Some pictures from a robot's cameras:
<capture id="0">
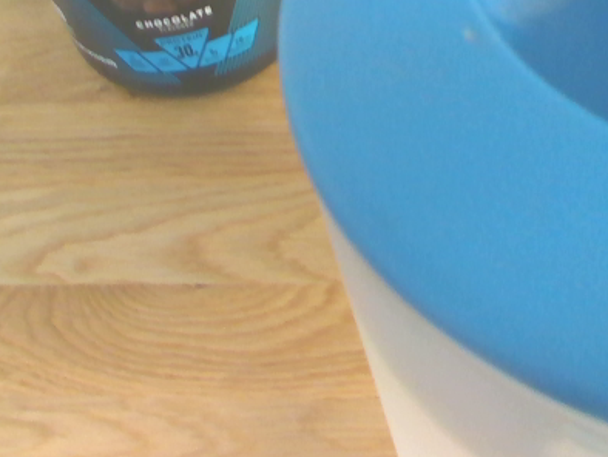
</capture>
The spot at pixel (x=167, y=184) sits 46 centimeters from the camera.
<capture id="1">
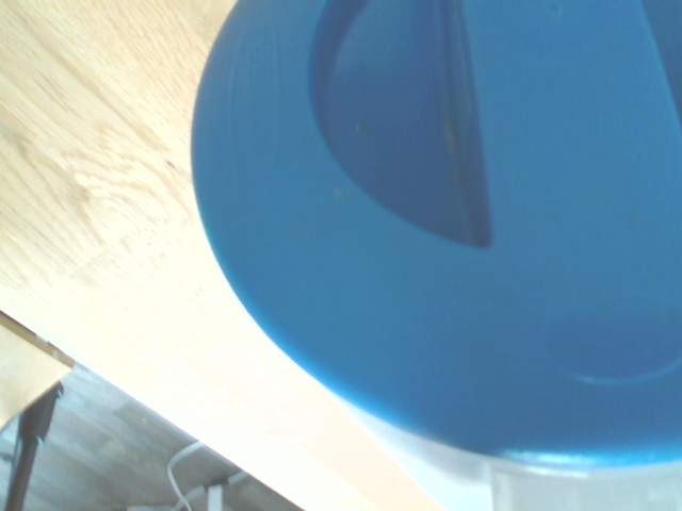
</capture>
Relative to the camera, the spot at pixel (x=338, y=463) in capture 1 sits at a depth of 50 centimeters.
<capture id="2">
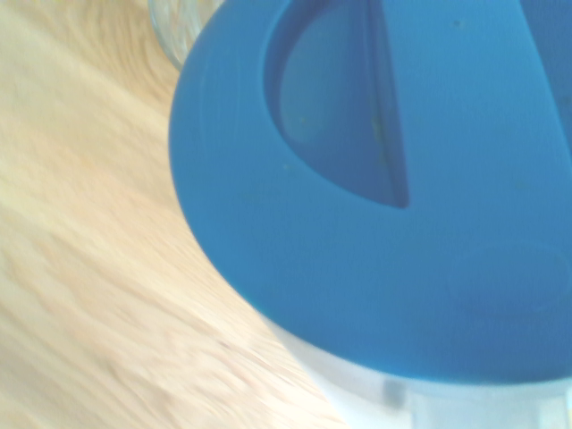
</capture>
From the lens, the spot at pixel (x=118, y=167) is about 36 centimeters away.
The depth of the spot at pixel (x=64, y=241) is 35 centimeters.
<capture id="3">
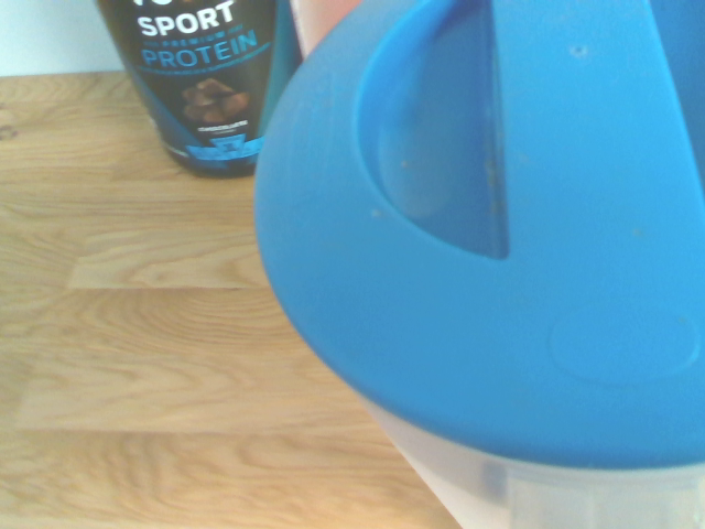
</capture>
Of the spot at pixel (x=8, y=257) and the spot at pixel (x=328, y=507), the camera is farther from the spot at pixel (x=8, y=257).
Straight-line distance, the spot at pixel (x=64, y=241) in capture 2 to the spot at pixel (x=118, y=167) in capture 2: 6 centimeters.
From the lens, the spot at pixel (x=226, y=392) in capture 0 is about 40 centimeters away.
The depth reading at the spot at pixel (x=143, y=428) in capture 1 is 151 centimeters.
